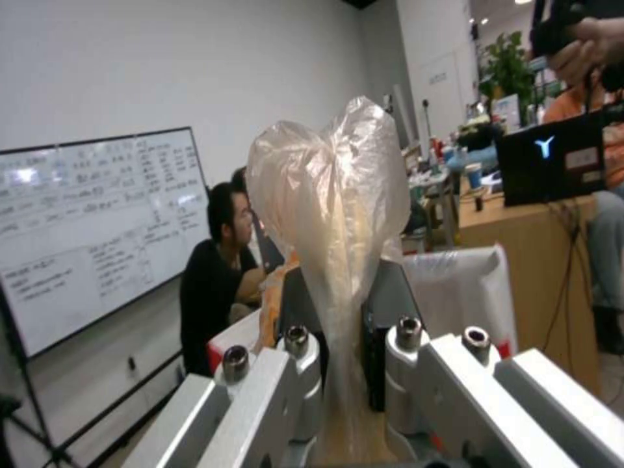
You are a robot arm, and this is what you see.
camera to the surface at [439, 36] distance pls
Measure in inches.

Maybe 219.6 inches.

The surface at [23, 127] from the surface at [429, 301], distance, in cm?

Approximately 264.0 centimeters.

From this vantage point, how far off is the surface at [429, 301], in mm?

430 millimeters from the camera.

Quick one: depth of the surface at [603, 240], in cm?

It's roughly 141.2 centimeters from the lens.

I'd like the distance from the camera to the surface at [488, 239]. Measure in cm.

Somewhere near 137.1 centimeters.

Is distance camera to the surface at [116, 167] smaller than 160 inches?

Yes

